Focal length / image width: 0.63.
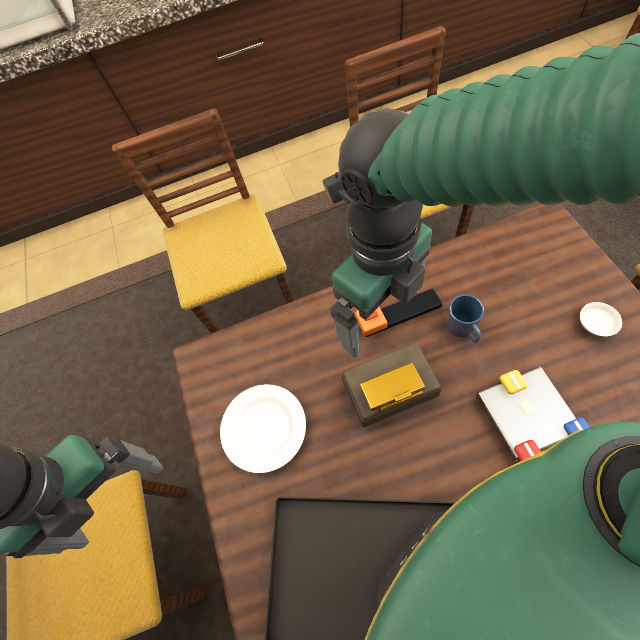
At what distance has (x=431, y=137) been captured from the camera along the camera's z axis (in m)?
0.244

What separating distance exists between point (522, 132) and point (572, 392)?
1044 millimetres

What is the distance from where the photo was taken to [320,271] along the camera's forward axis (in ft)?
7.172

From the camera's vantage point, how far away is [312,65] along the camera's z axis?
2.352m

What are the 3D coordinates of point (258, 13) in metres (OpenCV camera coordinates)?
(-0.303, -1.509, 2.039)

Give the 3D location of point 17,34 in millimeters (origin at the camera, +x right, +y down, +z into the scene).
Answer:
(-1299, -1226, 1779)

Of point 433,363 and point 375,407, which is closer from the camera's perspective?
point 375,407

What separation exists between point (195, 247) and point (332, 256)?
744 mm

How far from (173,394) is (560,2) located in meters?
3.263

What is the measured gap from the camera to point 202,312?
5.818ft

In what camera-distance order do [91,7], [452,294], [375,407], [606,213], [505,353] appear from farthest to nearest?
[606,213], [91,7], [452,294], [505,353], [375,407]

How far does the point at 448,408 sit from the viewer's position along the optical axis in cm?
106.6

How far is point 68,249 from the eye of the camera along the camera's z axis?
98.37 inches

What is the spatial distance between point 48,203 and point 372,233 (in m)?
2.774

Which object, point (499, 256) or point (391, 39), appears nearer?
point (499, 256)

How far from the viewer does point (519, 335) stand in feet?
3.705

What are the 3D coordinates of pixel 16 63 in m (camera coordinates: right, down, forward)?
(-1.315, -1.112, 1.796)

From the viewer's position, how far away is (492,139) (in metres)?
0.209

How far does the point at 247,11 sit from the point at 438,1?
1088 millimetres

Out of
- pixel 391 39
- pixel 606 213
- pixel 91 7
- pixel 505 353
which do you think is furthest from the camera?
pixel 391 39

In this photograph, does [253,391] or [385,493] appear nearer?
[385,493]

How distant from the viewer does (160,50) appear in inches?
79.57

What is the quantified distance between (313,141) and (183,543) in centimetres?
232.2
